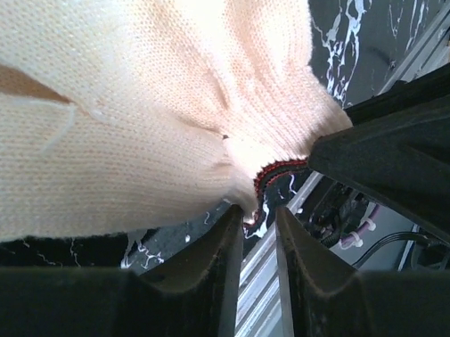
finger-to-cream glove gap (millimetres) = 82
